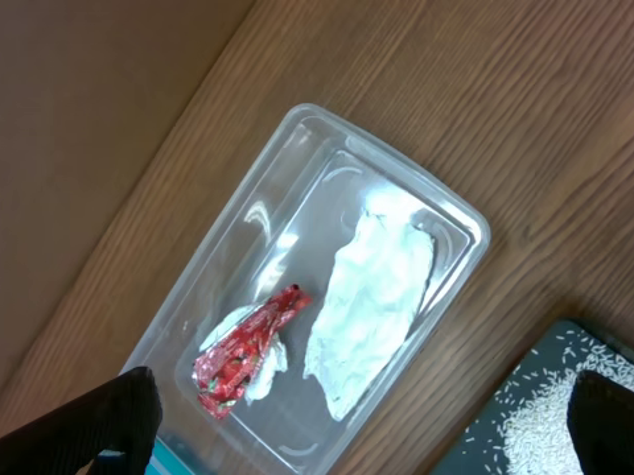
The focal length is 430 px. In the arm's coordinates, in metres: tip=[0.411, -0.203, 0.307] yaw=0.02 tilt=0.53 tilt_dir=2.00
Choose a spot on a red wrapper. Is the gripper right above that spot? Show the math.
Red wrapper: pixel (226, 367)
Going straight down, the gripper lands at: (440, 290)
Error right in the image ≈ -0.196 m
Error up in the image ≈ -0.074 m
Image right, in the arm's axes = (cos(yaw), sin(yaw)) = (cos(0.02), sin(0.02)) = (1.000, 0.020)
Image up, in the arm's axes = (-sin(yaw), cos(yaw)) = (-0.020, 1.000)
Move = error right × image right + error up × image up = -0.196 × (1.000, 0.020) + (-0.074) × (-0.020, 1.000) = (-0.195, -0.078) m
Target = tip + move = (0.411, -0.203) + (-0.195, -0.078) = (0.216, -0.281) m
Length of the move = √((-0.195)² + (-0.078)²) = 0.210 m
Lined up (within 0.02 m)? 0.210 ≥ 0.02, so no
